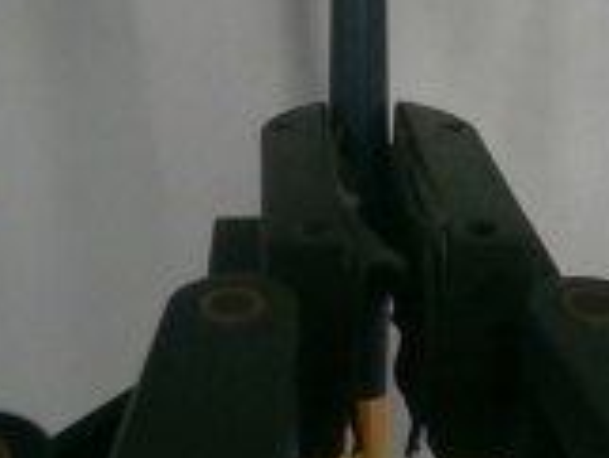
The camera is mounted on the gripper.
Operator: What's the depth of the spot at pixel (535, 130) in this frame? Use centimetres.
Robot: 14.3 cm
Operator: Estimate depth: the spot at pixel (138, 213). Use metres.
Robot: 0.152 m
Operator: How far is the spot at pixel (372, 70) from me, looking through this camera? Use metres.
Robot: 0.098 m
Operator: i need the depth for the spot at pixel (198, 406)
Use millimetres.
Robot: 62 mm
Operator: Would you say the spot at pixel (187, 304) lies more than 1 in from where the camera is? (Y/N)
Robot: Y
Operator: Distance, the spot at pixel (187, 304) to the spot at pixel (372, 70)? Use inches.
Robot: 1.6 in
